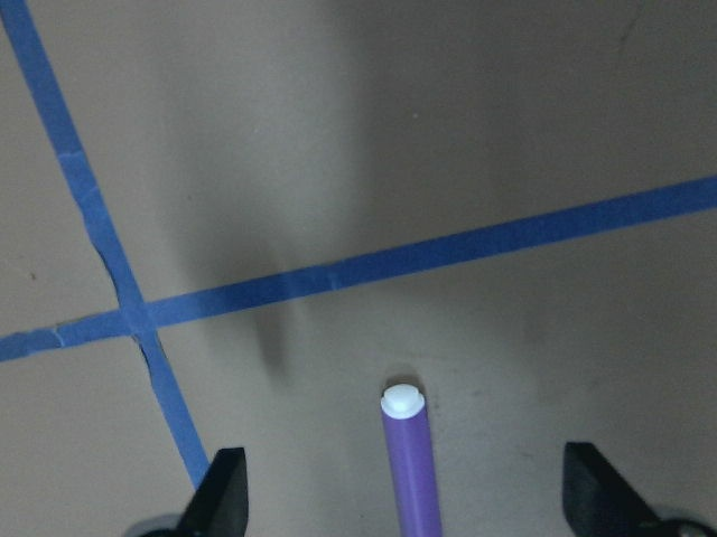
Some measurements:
The spot at (277, 458) is it farther from camera than the spot at (528, 158)?
Yep
Between the spot at (579, 366) and the spot at (198, 265), how far is it? A rough figure will do.
134 millimeters
For this image, determine the depth of the spot at (579, 366). A rough figure will do.
178 millimeters
